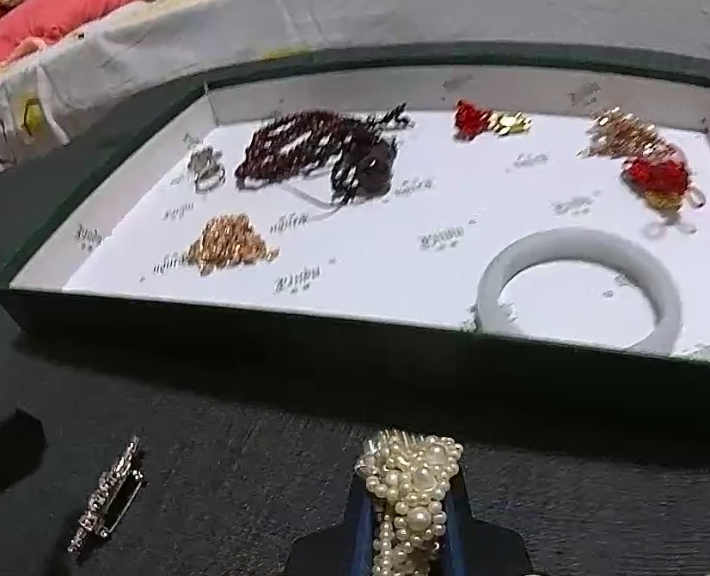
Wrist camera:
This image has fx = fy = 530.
**So how far away from us is the green tray at (401,351) in this picture? No need to be exact.**
5 in

**whether the surface at (337,285) is farther from the viewer than the surface at (378,366)**
yes

**Tell me the distance from the viewpoint to the surface at (443,215). No need to be exact.**
9 in

**Depth check: which is nearer the camera, the surface at (326,262) or the surface at (663,472)?**
the surface at (663,472)

**how far away is the surface at (162,455) from the camera in this shot
No need to be exact.**
6 in

**Range to the surface at (531,104)? No need to be exact.**
11 in

**Based on this photo, what's the distance between the green tray at (401,351) and the surface at (337,285)? No need to be exact.**
3 in

